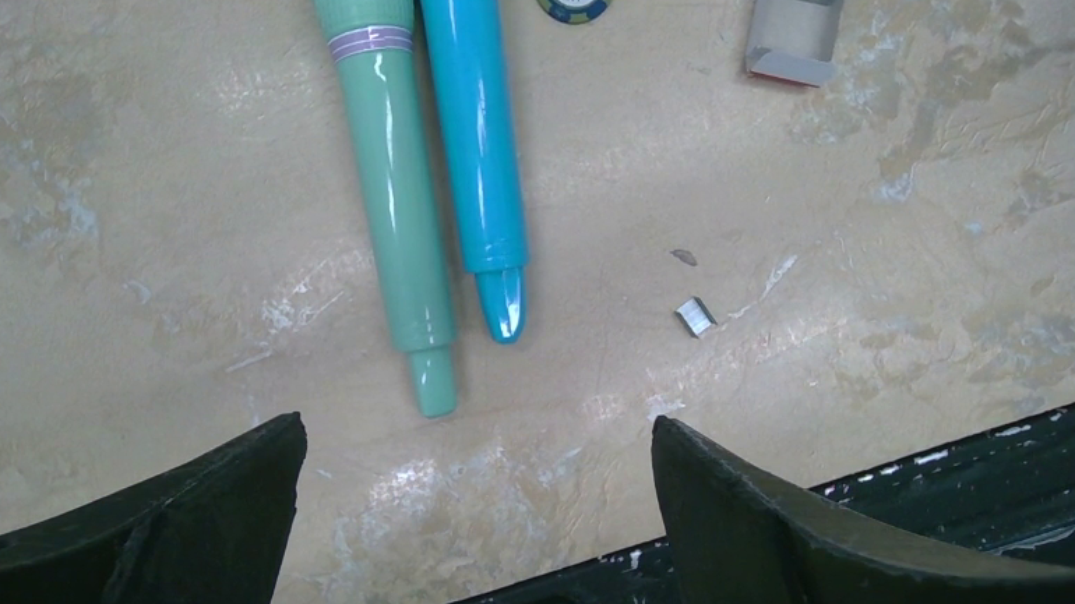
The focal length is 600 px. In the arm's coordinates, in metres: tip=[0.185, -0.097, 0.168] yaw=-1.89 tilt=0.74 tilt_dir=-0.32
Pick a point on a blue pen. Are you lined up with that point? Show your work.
Blue pen: at (462, 18)
Spot straight below the gripper: (490, 347)
Offset right in the picture ≈ -0.012 m
Offset up in the picture ≈ 0.145 m
Picture right, in the arm's axes = (cos(yaw), sin(yaw)) = (cos(-1.89), sin(-1.89)) = (-0.314, -0.949)
Picture up, in the arm's axes = (-sin(yaw), cos(yaw)) = (0.949, -0.314)
Move = offset right · picture right + offset up · picture up = -0.012 · (-0.314, -0.949) + 0.145 · (0.949, -0.314) = (0.141, -0.034) m
Target = tip + move = (0.185, -0.097) + (0.141, -0.034) = (0.326, -0.131) m
Distance to move = √(0.141² + (-0.034)²) = 0.145 m
Lined up (within 0.02 m)? 0.145 ≥ 0.02, so no
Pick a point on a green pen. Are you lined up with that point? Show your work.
Green pen: at (367, 49)
Spot straight below the gripper: (490, 347)
Offset right in the picture ≈ -0.052 m
Offset up in the picture ≈ 0.131 m
Picture right, in the arm's axes = (cos(yaw), sin(yaw)) = (cos(-1.89), sin(-1.89)) = (-0.314, -0.949)
Picture up, in the arm's axes = (-sin(yaw), cos(yaw)) = (0.949, -0.314)
Move = offset right · picture right + offset up · picture up = -0.052 · (-0.314, -0.949) + 0.131 · (0.949, -0.314) = (0.141, 0.008) m
Target = tip + move = (0.185, -0.097) + (0.141, 0.008) = (0.326, -0.089) m
Distance to move = √(0.141² + 0.008²) = 0.141 m
Lined up (within 0.02 m)? 0.141 ≥ 0.02, so no
